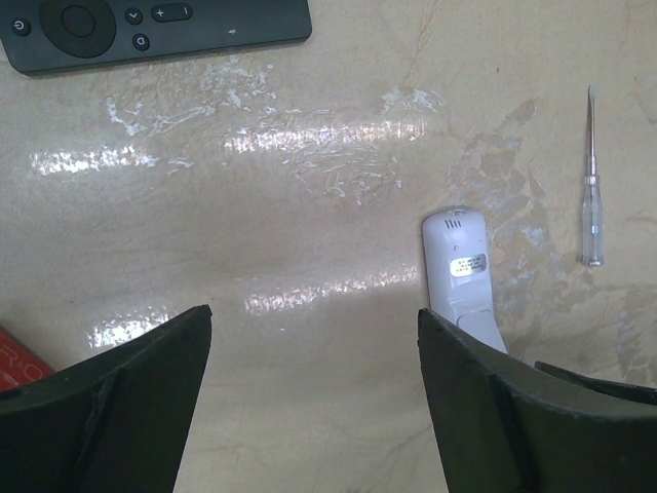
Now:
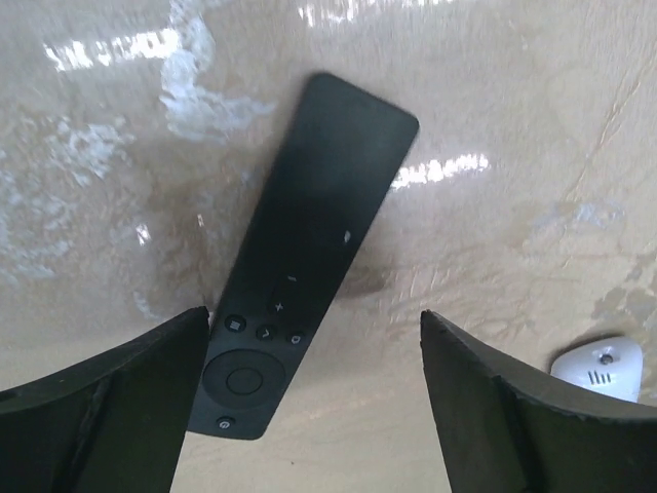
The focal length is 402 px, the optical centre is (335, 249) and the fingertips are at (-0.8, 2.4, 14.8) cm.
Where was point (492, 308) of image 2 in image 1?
[367, 164]
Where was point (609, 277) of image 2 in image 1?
[449, 154]
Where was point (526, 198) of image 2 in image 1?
[378, 78]
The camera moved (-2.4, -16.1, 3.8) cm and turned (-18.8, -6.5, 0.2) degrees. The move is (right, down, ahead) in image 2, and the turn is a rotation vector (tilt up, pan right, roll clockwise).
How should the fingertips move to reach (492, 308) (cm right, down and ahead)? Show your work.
In image 1: (367, 164)
Lens distortion: small
With the camera's turn undone = (367, 164) rotated by (18.8, 6.5, -0.2) degrees = (421, 7)
Disparity in y = 7 − 308 = -301 px
Pixels from centre = 7 − 249 = -242 px
Depth = (focal length × move down − pixels from centre × move ahead) ÷ disparity = (402 × (-16.1) − (-242) × 3.8) ÷ (-301) = (-6472.2 − (-919.6)) ÷ (-301) = -5552.6 ÷ (-301) = 18.4 cm
Right of the camera = (x − centre x) × depth ÷ focal length = (492 − 335) × 18.4 ÷ 402 = 7.2 cm
Down from the camera = (y − centre y) × depth ÷ focal length = (308 − 249) × 18.4 ÷ 402 = 2.7 cm
Offset = (right, down, depth) − fingertips = (7.2, 2.7, 18.4) − (-0.8, 2.4, 14.8) = (8.0, 0.3, 3.6) cm
Would the fingertips close on that exact spot? no
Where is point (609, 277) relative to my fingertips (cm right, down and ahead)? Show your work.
In image 1: (449, 154)
Lens distortion: small
With the camera's turn undone = (449, 154) rotated by (18.8, 6.5, -0.2) degrees = (522, -12)
Disparity in y = -12 − 277 = -289 px
Pixels from centre = -12 − 249 = -261 px
Depth = (focal length × move down − pixels from centre × move ahead) ÷ disparity = (402 × (-16.1) − (-261) × 3.8) ÷ (-289) = (-6472.2 − (-991.8)) ÷ (-289) = -5480.4 ÷ (-289) = 19.0 cm
Right of the camera ≈ 13.2 cm
Down from the camera ≈ 1.3 cm
Offset = (right, down, depth) − fingertips = (13.2, 1.3, 19.0) − (-0.8, 2.4, 14.8) = (14.0, -1.1, 4.2) cm
Would the fingertips close on that exact spot? no
